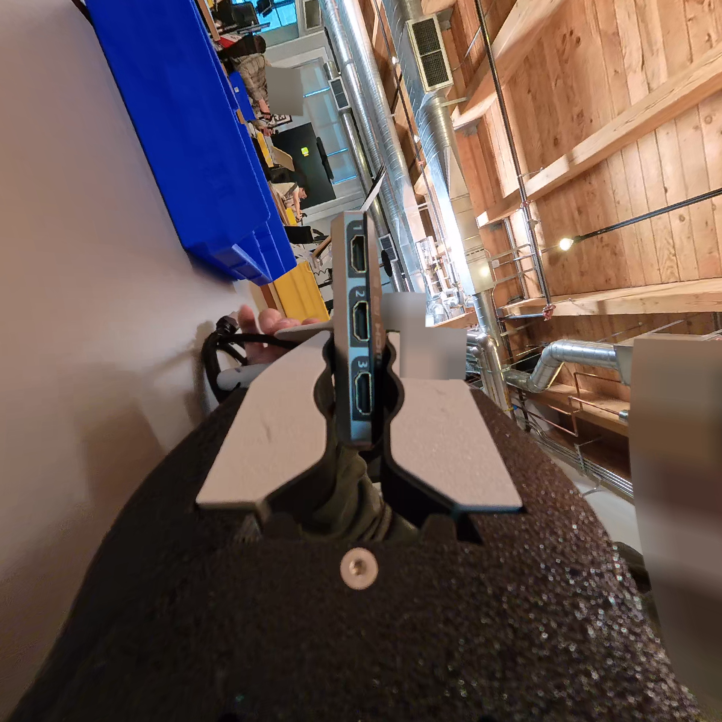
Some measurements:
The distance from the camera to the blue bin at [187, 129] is 0.317m.
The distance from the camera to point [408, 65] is 3.344m.
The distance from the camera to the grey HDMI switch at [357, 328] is 0.111m.
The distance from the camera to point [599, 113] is 2.473m.
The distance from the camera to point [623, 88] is 2.261m.
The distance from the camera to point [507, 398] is 3.830m.
